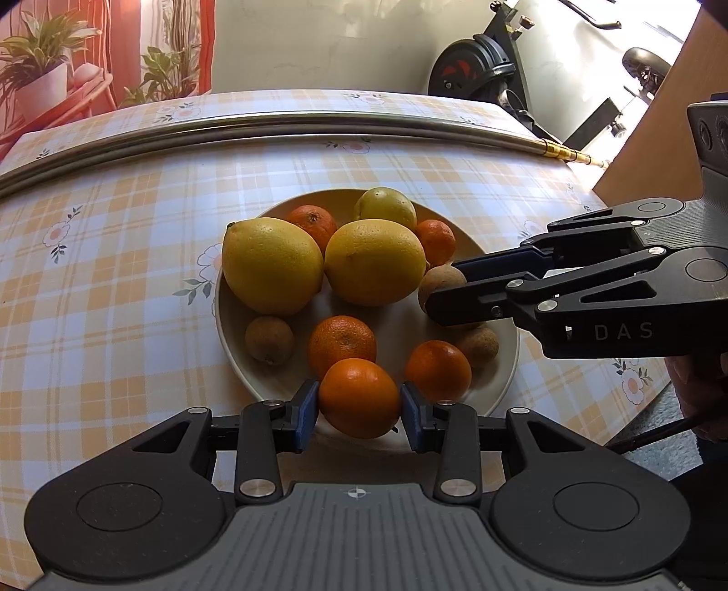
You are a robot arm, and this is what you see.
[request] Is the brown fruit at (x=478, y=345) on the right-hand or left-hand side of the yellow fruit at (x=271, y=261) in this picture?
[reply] Right
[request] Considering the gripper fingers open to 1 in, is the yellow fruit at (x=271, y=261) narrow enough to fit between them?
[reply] No
